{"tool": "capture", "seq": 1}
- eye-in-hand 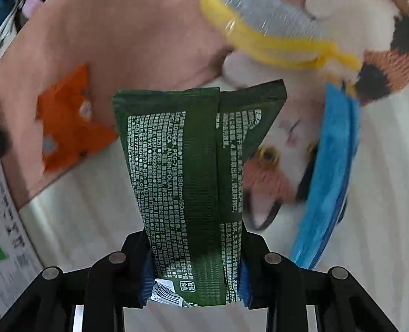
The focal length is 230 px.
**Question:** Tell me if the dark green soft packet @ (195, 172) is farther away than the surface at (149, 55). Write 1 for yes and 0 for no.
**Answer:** 0

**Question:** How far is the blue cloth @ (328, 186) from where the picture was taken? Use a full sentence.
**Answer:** The z-distance from the camera to the blue cloth @ (328, 186) is 16.3 centimeters.

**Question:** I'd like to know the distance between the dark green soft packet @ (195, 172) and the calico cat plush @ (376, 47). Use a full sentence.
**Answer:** A straight line from the dark green soft packet @ (195, 172) to the calico cat plush @ (376, 47) would be 19.6 centimeters long.

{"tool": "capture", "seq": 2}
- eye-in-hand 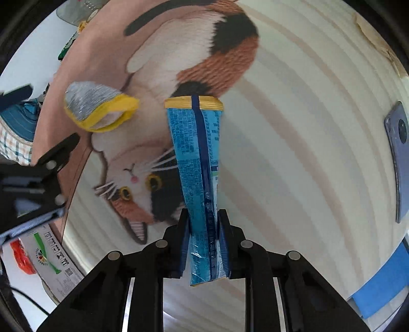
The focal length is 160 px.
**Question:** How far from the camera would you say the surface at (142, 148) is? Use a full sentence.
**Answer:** The camera is separated from the surface at (142, 148) by 14.7 centimeters.

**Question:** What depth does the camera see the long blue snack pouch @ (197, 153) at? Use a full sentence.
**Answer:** The distance between the lens and the long blue snack pouch @ (197, 153) is 11.7 centimeters.

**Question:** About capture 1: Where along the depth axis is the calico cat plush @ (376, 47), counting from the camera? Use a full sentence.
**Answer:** The calico cat plush @ (376, 47) lies at roughly 13.5 centimeters from the camera.

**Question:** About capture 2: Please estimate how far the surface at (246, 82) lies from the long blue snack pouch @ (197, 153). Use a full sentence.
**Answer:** distance from the surface at (246, 82) to the long blue snack pouch @ (197, 153) is roughly 7.8 centimeters

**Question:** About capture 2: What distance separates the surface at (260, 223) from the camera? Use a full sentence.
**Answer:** The surface at (260, 223) lies at roughly 13.8 centimeters from the camera.

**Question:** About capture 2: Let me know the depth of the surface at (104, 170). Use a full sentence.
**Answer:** The surface at (104, 170) appears at a camera distance of 16.1 centimeters.

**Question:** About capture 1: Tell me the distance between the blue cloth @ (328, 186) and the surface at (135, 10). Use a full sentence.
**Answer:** The segment joining the blue cloth @ (328, 186) and the surface at (135, 10) has a length of 24.0 centimeters.

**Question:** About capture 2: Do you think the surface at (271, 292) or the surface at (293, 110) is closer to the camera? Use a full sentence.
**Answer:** In the comparison between the surface at (271, 292) and the surface at (293, 110), the closer to the camera is the surface at (271, 292).

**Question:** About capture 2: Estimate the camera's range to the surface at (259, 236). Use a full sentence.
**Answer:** In camera coordinates, the surface at (259, 236) has a depth of 14.0 centimeters.

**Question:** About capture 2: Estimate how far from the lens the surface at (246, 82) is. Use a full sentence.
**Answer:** The distance from the camera to the surface at (246, 82) is 11.9 centimeters.

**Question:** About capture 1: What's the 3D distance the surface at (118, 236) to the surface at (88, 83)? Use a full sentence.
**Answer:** Taking depth into account, the surface at (118, 236) and the surface at (88, 83) are 16.2 centimeters apart.

